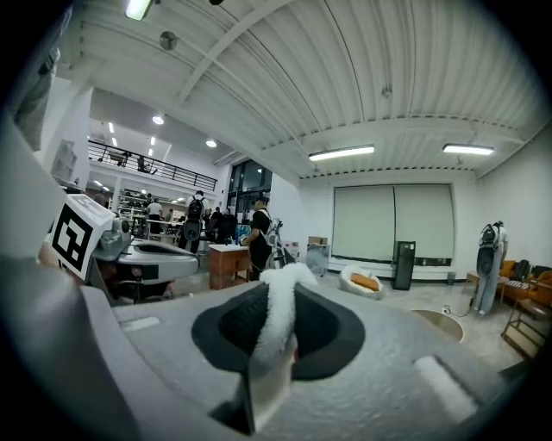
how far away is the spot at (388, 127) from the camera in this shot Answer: About 1.43 m.
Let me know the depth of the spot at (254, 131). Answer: About 2.22 m.
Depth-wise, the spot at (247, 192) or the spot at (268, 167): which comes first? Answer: The spot at (268, 167).
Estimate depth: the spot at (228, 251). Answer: About 1.91 m.
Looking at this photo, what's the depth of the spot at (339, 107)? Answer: About 1.47 m.
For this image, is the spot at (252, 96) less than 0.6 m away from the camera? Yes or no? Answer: No.
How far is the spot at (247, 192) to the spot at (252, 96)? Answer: About 5.19 m.
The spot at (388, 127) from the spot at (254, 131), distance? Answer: About 2.30 m.
